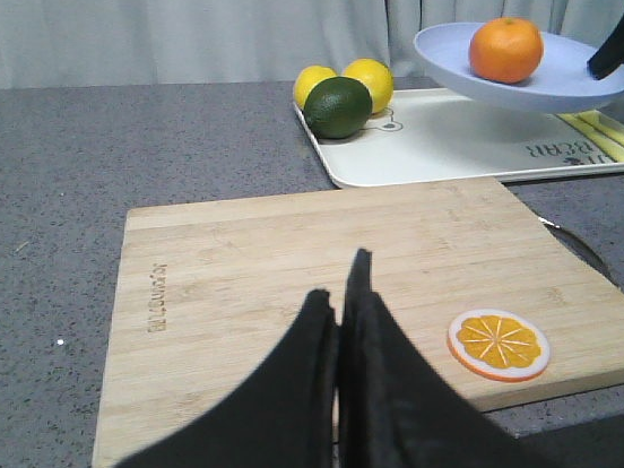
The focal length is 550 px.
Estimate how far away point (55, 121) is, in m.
0.66
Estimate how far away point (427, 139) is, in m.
0.65
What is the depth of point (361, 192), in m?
0.49
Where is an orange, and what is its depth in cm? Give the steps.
Position in the image: (508, 45)
Opposite edges: (469, 50), (543, 50)
Size in the image = 543 − 469 = 74 px
Actual size ≈ 7.2 cm
Depth = focal length × actual size ÷ size in the image = 550 × 7.2 ÷ 74 = 53.5 cm
